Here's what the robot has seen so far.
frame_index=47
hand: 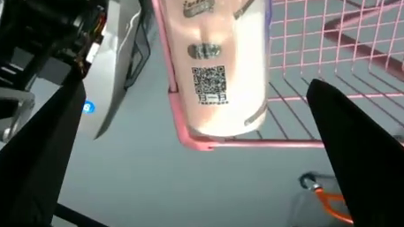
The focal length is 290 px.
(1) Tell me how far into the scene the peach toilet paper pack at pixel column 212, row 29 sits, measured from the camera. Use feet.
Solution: 0.7
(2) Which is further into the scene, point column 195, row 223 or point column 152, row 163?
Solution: point column 195, row 223
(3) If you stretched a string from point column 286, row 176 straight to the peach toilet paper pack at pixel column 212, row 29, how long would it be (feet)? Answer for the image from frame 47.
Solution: 4.0
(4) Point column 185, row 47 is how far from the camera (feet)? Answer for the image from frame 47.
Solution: 0.7
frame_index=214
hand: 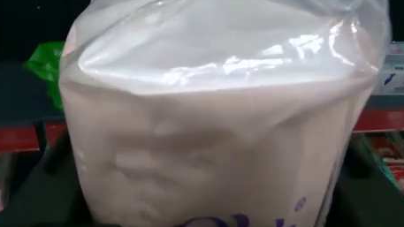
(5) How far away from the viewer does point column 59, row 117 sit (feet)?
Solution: 1.3
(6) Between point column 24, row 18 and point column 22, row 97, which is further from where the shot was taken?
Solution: point column 24, row 18
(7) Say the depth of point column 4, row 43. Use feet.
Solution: 1.6
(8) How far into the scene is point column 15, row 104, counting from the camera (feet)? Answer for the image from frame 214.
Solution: 1.3
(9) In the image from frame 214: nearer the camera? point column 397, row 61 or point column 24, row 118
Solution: point column 24, row 118
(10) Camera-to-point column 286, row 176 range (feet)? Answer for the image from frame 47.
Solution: 4.3
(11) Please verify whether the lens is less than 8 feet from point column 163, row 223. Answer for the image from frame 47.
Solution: Yes.
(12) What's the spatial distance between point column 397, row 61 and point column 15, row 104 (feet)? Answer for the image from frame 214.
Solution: 2.0
